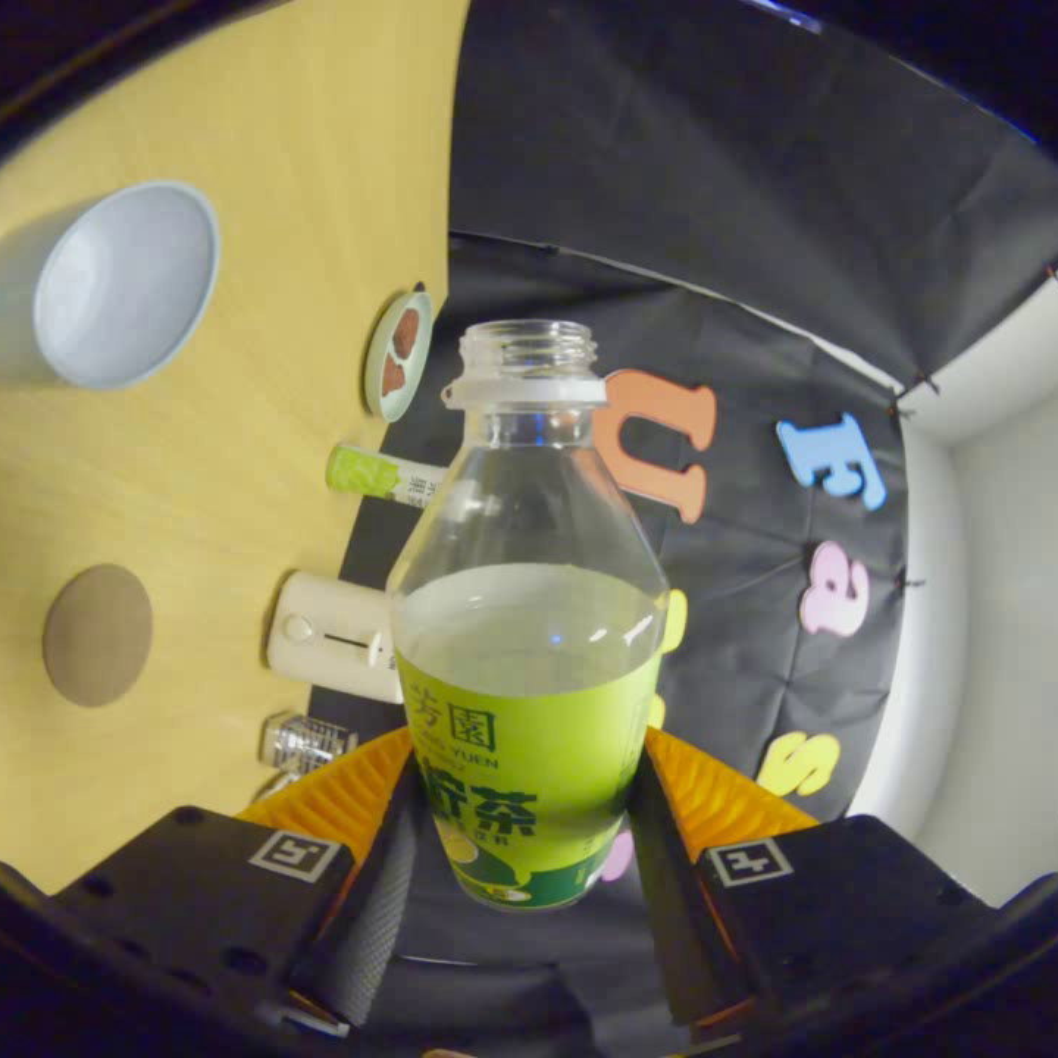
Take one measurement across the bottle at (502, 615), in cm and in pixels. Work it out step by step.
Real size ~ 5.6 cm
Edge pixels: (391, 621), (664, 608)
Size in pixels = sqrt((664 - 391)**2 + (621 - 608)**2) = 273 px
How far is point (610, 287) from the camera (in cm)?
95.4
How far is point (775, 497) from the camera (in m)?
0.95
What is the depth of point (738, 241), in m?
0.80
